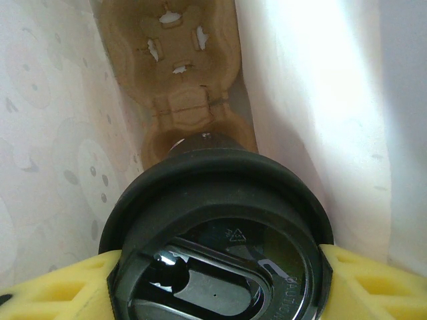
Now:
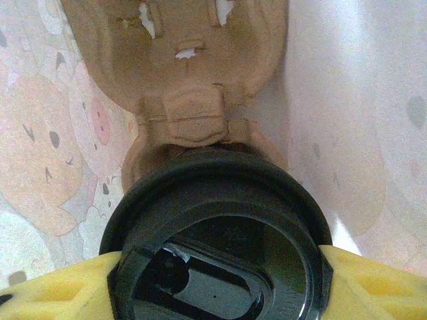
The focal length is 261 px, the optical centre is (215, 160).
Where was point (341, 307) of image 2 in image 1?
on the gripper
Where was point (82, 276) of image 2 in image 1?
on the gripper
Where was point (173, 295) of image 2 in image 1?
moved
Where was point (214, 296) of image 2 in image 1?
moved
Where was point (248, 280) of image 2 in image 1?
moved
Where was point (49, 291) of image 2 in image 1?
on the gripper
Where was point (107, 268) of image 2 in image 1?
on the gripper
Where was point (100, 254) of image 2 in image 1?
on the gripper
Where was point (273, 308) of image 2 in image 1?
moved
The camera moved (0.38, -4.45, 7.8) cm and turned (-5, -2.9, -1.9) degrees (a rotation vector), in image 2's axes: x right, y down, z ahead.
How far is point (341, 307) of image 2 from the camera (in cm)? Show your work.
Same point in image 1: it moves with the camera, so can't triangulate
Depth ≈ 7.2 cm
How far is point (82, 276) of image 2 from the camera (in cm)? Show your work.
Same point in image 1: it moves with the camera, so can't triangulate
Depth ≈ 7.2 cm
